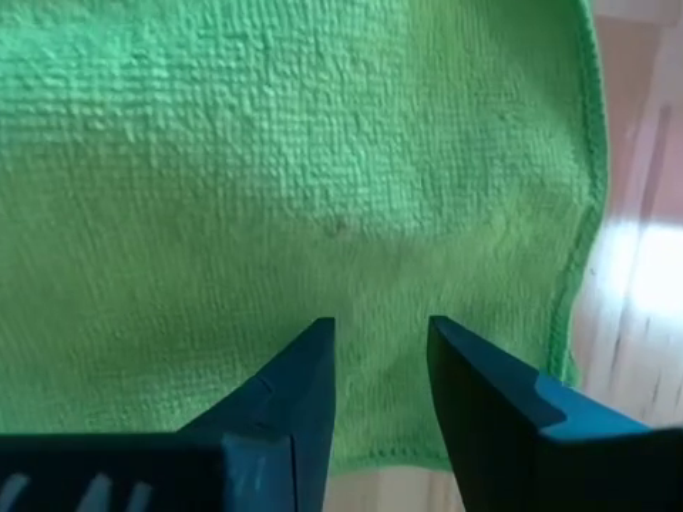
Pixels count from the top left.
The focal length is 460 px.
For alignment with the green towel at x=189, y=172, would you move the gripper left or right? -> left
